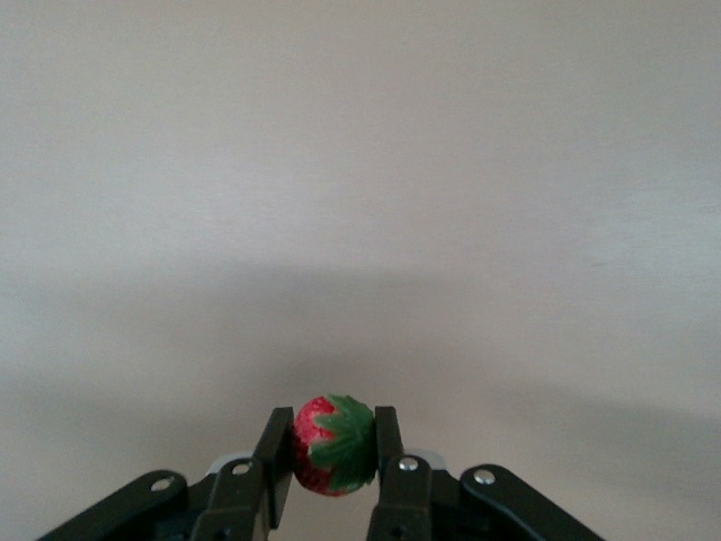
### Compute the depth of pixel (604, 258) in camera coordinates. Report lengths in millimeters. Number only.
255

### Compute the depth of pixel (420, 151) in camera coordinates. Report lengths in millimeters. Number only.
286

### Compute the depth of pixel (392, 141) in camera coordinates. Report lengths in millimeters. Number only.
291

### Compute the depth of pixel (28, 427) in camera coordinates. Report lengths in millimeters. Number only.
389

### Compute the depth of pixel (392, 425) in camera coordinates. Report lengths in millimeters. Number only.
144

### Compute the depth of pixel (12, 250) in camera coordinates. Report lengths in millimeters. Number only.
392

